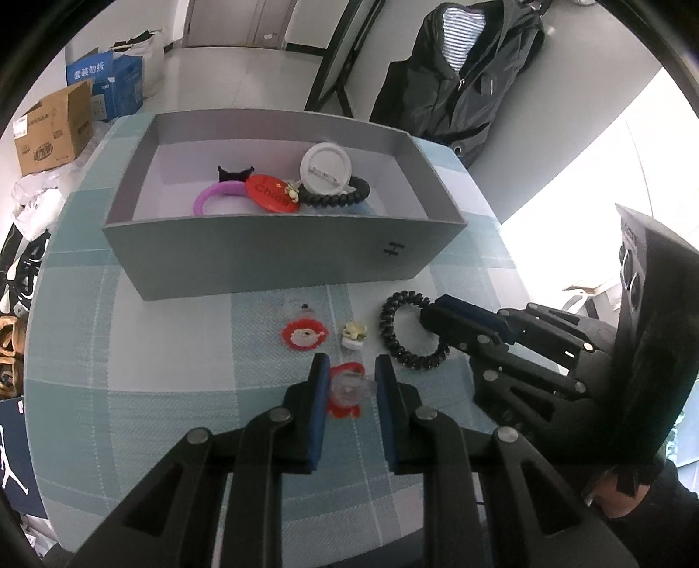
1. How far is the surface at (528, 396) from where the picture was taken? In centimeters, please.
around 9.5 cm
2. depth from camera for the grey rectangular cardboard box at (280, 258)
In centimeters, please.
around 12.2 cm
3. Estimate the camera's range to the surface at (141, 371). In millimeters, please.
around 102 mm
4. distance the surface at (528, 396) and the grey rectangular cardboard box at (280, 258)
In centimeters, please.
around 13.1 cm
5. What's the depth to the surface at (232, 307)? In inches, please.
around 5.4 in
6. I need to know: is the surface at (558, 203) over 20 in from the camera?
no
